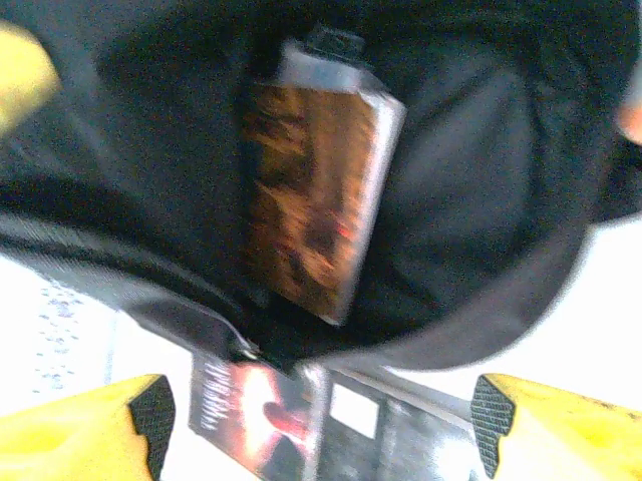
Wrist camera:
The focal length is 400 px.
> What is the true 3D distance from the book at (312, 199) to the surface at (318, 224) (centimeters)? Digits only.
1.9
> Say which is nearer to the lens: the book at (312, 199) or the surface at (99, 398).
surface at (99, 398)
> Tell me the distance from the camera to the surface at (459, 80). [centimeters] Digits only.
27.0
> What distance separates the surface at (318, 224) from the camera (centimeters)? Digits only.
28.7
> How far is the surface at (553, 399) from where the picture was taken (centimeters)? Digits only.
7.3
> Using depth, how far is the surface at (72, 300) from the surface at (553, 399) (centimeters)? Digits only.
72.7
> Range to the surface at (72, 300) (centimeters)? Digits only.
64.0
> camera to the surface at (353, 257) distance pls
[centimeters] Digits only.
27.4
